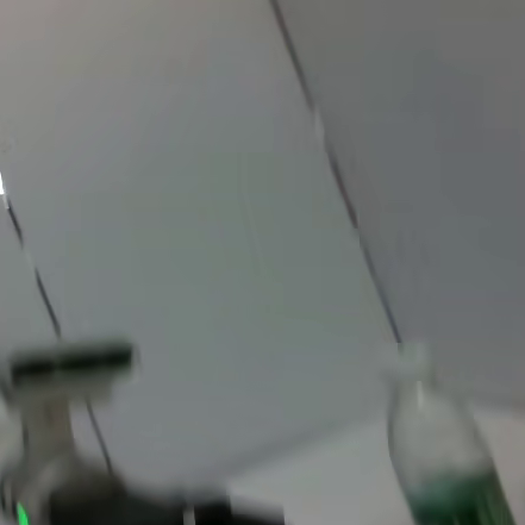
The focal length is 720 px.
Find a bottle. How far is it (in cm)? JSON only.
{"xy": [443, 464], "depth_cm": 43.2}
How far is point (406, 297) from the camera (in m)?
0.886
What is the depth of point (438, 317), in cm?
84.1
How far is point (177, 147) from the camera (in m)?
0.869
